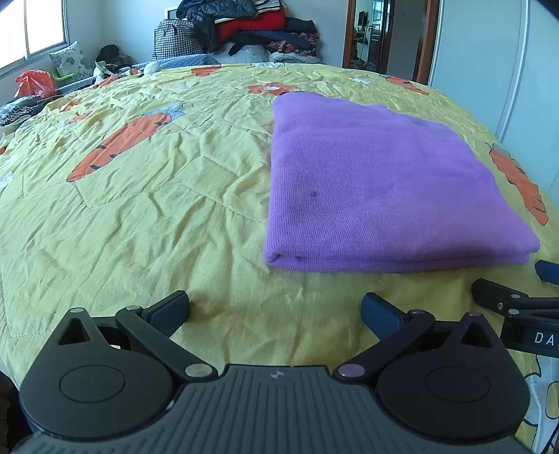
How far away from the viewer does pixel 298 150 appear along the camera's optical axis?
213 millimetres

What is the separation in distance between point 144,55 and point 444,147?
3130mm

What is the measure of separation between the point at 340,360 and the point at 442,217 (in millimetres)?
132

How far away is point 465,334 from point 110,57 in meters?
3.27

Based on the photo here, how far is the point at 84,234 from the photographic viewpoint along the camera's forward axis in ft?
0.58

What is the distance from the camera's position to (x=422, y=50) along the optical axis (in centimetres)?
105.4

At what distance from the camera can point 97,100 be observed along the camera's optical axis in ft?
1.65

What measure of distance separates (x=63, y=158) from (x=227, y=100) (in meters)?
0.29

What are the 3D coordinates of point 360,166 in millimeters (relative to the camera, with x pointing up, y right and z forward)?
(58, 72, 208)

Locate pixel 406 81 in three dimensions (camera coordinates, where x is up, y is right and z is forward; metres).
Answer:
(0.478, 0.409, 0.640)

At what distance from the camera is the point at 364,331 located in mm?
129

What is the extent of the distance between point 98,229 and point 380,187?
23.6 cm

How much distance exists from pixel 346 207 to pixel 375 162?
0.07m

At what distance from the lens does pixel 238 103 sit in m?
0.39

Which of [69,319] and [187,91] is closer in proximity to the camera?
[69,319]

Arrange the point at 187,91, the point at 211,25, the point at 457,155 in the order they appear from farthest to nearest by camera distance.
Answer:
the point at 211,25 → the point at 187,91 → the point at 457,155

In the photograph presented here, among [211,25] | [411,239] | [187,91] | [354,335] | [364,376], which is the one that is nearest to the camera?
[364,376]

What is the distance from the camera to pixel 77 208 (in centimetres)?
20.4

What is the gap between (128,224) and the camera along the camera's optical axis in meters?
0.19

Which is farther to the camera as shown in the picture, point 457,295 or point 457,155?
point 457,155

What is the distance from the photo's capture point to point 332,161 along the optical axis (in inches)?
8.15

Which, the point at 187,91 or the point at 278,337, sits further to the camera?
the point at 187,91

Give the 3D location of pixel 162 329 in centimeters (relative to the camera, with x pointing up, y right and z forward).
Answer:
(-4.2, -5.0, 10.1)
